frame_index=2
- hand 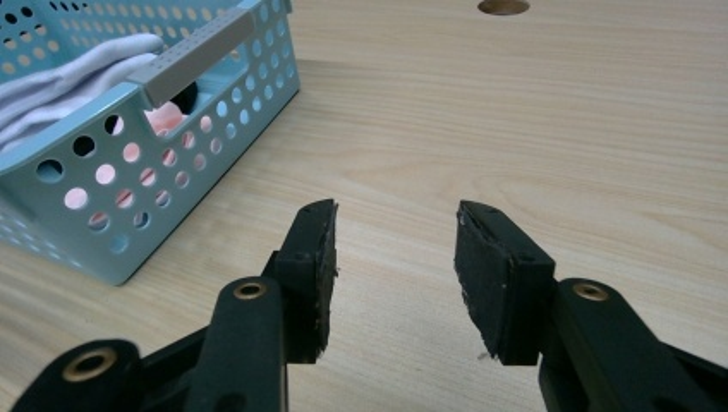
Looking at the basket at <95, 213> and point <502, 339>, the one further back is the basket at <95, 213>.
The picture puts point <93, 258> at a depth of 16.6cm.
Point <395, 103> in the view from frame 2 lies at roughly 27.1cm from the camera.
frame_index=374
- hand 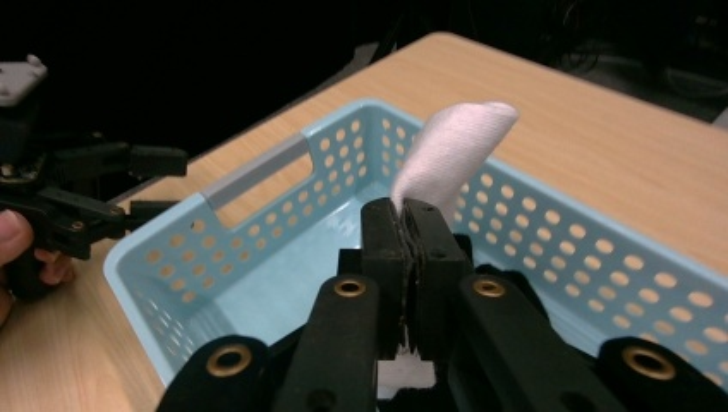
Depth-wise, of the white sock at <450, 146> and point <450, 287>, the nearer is point <450, 287>.
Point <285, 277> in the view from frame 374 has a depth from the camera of 28.1cm.
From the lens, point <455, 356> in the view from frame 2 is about 14.7cm away.
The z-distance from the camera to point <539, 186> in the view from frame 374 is 21.5cm.
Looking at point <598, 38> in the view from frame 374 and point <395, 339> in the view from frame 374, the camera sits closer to point <395, 339> in the view from frame 374.
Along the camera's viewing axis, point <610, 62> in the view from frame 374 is 157.5cm out.
